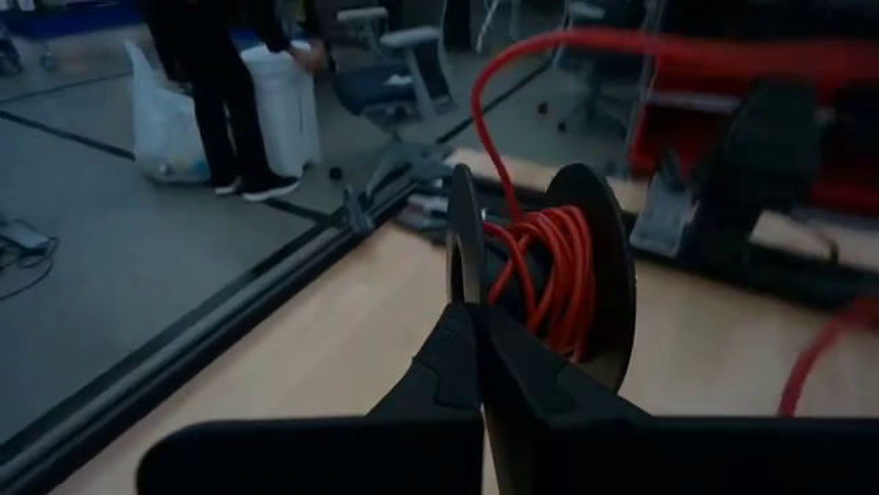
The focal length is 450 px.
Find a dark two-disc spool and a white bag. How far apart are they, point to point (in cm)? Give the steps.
Dark two-disc spool: pixel (477, 255), depth ≈ 11.1 cm
White bag: pixel (282, 81), depth ≈ 211.8 cm
Difference in the image plane ≈ 112.3 cm
Depth difference = 211.8 - 11.1 = 200.7 cm
Distance = sqrt(difference in the image plane^2 + depth difference^2) = sqrt(112.3^2 + 200.7^2) = 230.0 cm
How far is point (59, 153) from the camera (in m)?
2.782
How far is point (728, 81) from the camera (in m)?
1.440
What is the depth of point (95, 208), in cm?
221.5
